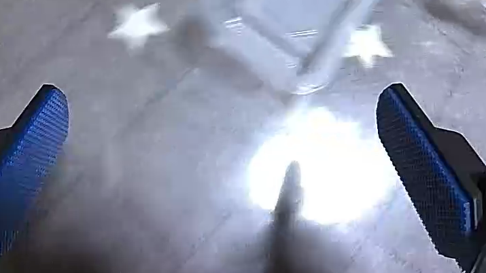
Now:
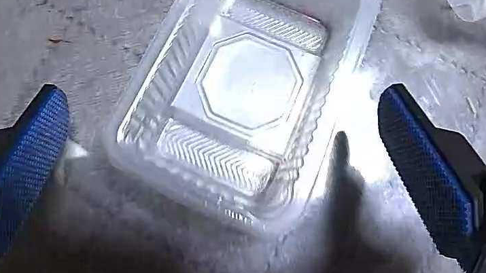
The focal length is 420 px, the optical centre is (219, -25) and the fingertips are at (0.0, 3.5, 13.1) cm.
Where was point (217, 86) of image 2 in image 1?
[270, 3]
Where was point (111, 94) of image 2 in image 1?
out of view
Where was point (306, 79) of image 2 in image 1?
[333, 13]
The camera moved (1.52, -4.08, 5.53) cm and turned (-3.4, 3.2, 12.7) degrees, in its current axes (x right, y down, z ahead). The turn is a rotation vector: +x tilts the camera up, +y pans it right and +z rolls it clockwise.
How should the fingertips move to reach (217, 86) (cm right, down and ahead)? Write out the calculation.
Same point in image 1: (270, 3)
Lens distortion: small
With the camera's turn undone = (270, 3) rotated by (3.4, -3.2, -12.7) degrees = (249, -31)
Parallax in y = -31 - 86 = -117 px
Pixels from centre = -31 - (-25) = -6 px
Depth = (focal length * move down - pixels from centre * move ahead) / parallax = (420 * (-4.08) - (-6) * 5.53) / (-117) = (-1713.6 - (-33.18)) / (-117) = -1680.42 / (-117) = 14.4 cm
Right of the camera = (x - centre x) * depth / focal length = (217 - 219) * 14.4 / 420 = -0.1 cm
Down from the camera = (y - centre y) * depth / focal length = (86 - (-25)) * 14.4 / 420 = 3.8 cm
From the fingertips = (right, down, depth) - fingertips = (-0.1, 3.8, 14.4) - (0.0, 3.5, 13.1) = (-0.1, 0.3, 1.3) cm
Between the fingers? maybe
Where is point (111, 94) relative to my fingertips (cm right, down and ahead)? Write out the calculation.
Same point in image 1: out of view, so can't triangulate
Depth ~ 14.2 cm
Right of the camera ~ -3.9 cm
Down from the camera ~ 4.2 cm
From the fingertips = (right, down, depth) - fingertips = (-3.9, 4.2, 14.2) - (0.0, 3.5, 13.1) = (-3.9, 0.7, 1.1) cm
Between the fingers? maybe
